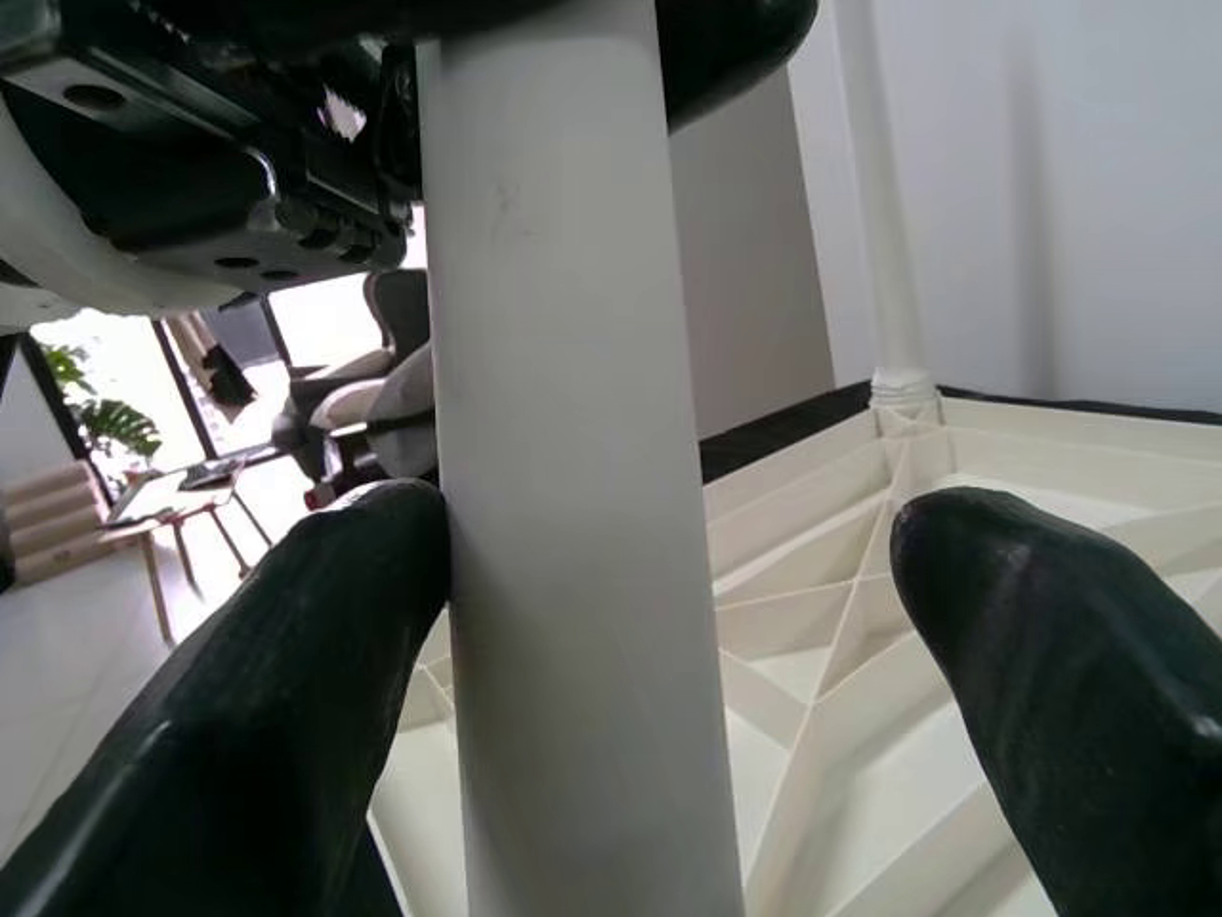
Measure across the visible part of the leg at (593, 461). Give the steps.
Actual size ≈ 3.2 cm
Opposite edges: (440, 472), (697, 455)
Size in pixels = √((697 - 440)² + (472 - 455)²) = 258 px
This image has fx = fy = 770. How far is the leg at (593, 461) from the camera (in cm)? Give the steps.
Distance = focal length · actual size / size in pixels = 770 · 3.2 / 258 = 9.6 cm
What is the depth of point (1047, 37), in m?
0.527
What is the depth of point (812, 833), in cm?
25.6
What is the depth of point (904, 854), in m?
0.226
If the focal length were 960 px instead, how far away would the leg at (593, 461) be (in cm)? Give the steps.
Distance = focal length · actual size / size in pixels = 960 · 3.2 / 258 = 11.9 cm
